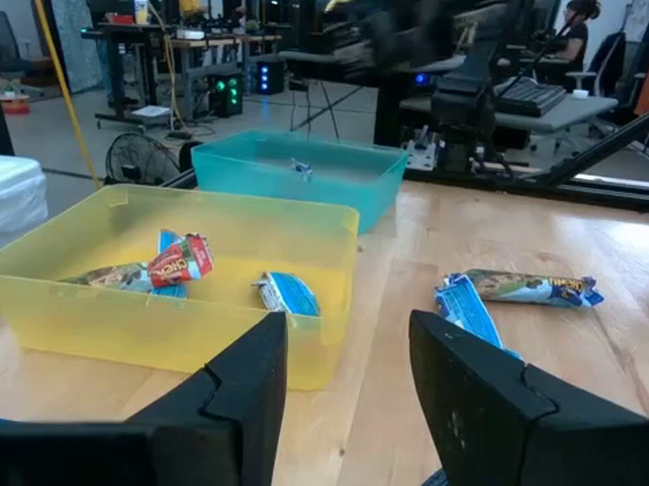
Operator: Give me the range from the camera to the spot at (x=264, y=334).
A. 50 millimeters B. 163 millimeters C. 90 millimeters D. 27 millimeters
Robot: C
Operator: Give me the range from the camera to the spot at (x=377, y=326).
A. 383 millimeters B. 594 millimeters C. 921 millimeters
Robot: A
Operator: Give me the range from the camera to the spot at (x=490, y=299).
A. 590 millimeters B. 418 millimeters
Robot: B
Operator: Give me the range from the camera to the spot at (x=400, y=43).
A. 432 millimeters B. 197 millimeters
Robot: A
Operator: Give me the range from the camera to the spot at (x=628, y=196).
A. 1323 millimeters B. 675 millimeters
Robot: B
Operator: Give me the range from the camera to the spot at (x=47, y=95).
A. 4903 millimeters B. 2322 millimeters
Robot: A
